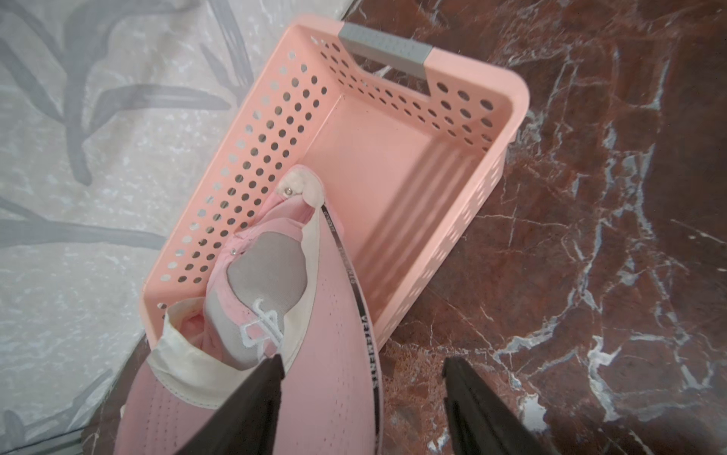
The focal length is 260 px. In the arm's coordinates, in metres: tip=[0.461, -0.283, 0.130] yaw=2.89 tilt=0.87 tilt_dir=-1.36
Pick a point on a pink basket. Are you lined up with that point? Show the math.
Pink basket: at (405, 154)
Where the gripper would land, going straight down: (371, 366)
Gap right in the picture ~ -0.011 m, after correcting for the viewing angle (in raw pixels, the point is right of the landing spot)
Gap up in the picture ~ 0.143 m
Picture right, in the arm's axes = (cos(yaw), sin(yaw)) = (cos(2.89), sin(2.89)) = (-0.969, 0.249)
Picture up, in the arm's axes = (-sin(yaw), cos(yaw)) = (-0.249, -0.969)
Move = gap right * picture right + gap up * picture up = -0.011 * (-0.969, 0.249) + 0.143 * (-0.249, -0.969) = (-0.025, -0.141) m
New position = tip + move = (0.461, -0.283) + (-0.025, -0.141) = (0.436, -0.424) m
Length of the move = sqrt((-0.025)**2 + (-0.141)**2) = 0.143 m
Lined up (within 0.02 m)? 0.143 >= 0.02, so no
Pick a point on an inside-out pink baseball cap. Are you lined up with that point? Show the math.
Inside-out pink baseball cap: at (284, 302)
Where the gripper would land, going straight down: (371, 366)
Gap right in the picture ~ -0.091 m
Gap up in the picture ~ 0.024 m
Picture right, in the arm's axes = (cos(yaw), sin(yaw)) = (cos(2.89), sin(2.89)) = (-0.969, 0.249)
Picture up, in the arm's axes = (-sin(yaw), cos(yaw)) = (-0.249, -0.969)
Move = gap right * picture right + gap up * picture up = -0.091 * (-0.969, 0.249) + 0.024 * (-0.249, -0.969) = (0.082, -0.046) m
New position = tip + move = (0.461, -0.283) + (0.082, -0.046) = (0.543, -0.329) m
Length of the move = sqrt(0.082**2 + (-0.046)**2) = 0.094 m
Lined up (within 0.02 m)? 0.094 >= 0.02, so no
